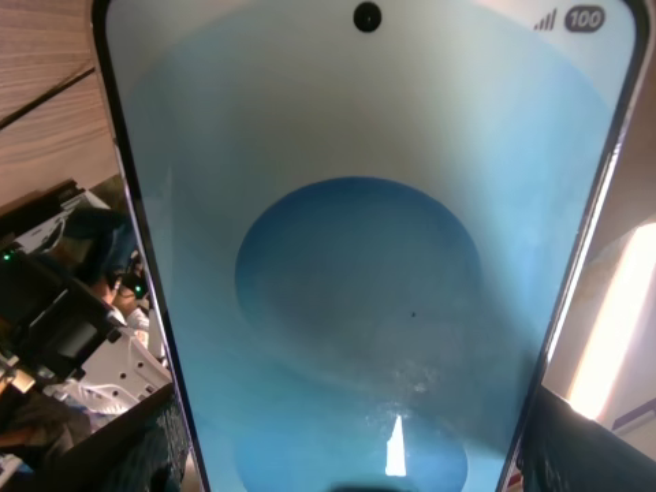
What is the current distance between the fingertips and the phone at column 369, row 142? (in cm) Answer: 5.7 cm
